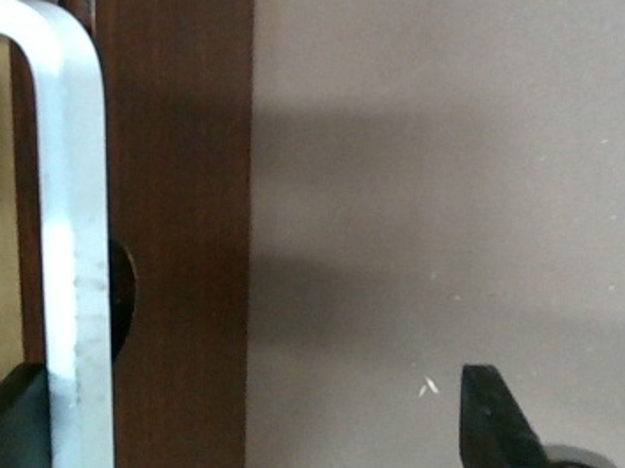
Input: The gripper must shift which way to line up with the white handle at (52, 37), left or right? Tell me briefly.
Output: To bring the tool in line with the white handle at (52, 37), nudge it left.
